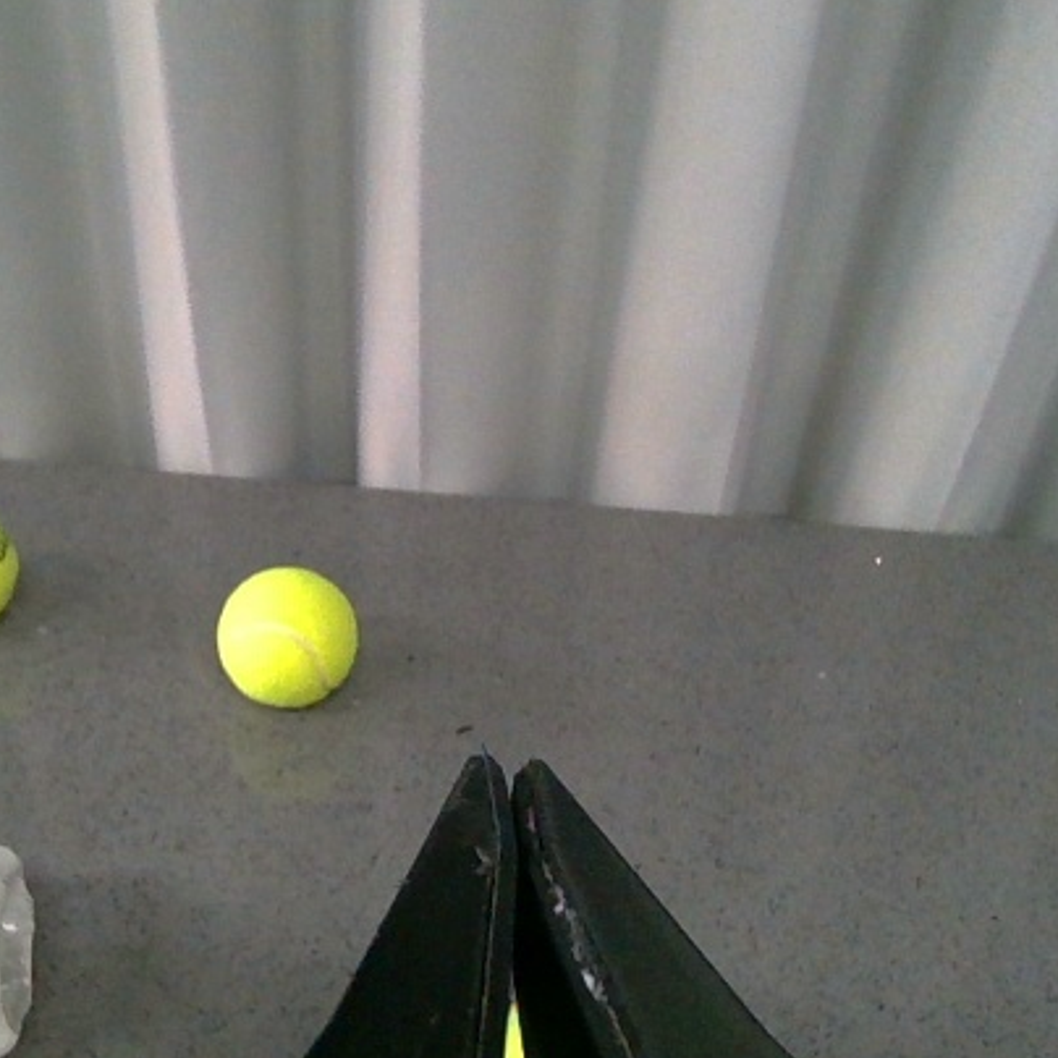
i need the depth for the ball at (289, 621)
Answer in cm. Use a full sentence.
As far as I can tell, the ball at (289, 621) is 48.3 cm from the camera.
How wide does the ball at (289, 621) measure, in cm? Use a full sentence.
From the image, the width of the ball at (289, 621) is estimated at 6.6 cm.
